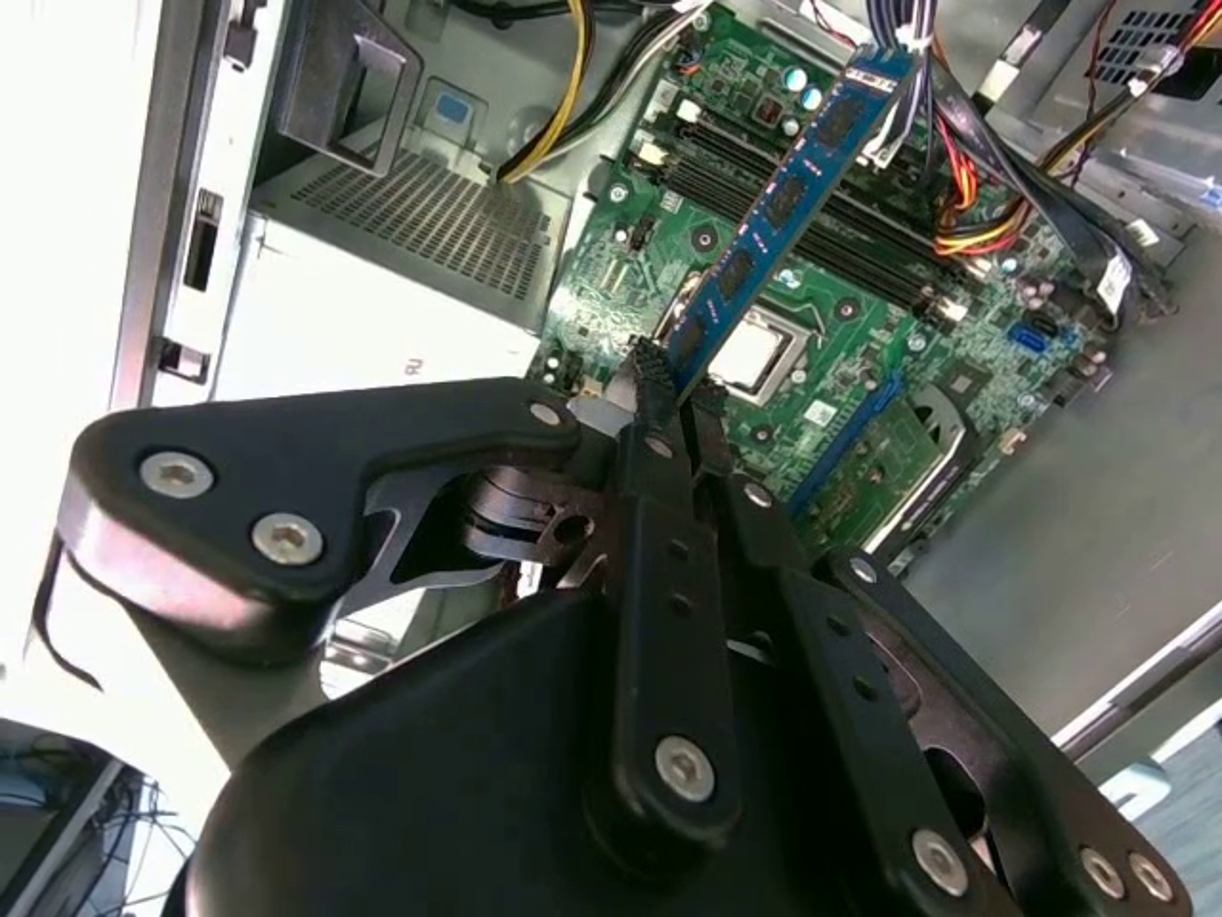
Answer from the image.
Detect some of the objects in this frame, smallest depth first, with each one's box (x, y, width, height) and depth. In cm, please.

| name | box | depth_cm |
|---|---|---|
| black plastic bracket | [277, 0, 145, 178] | 17.1 |
| black cable bundle | [934, 61, 238, 258] | 25.4 |
| yellow cable | [502, 0, 86, 183] | 28.2 |
| green expansion card | [533, 8, 576, 559] | 36.5 |

